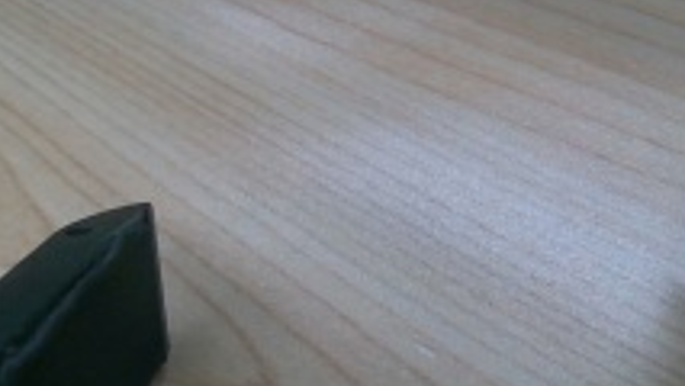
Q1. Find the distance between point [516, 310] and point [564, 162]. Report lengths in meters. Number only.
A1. 0.029

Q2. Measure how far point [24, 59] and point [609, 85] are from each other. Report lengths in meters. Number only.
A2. 0.113

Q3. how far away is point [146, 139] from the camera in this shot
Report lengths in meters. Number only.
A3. 0.129

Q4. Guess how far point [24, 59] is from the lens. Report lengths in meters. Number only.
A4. 0.140

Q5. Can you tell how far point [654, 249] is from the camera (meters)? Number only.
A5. 0.113

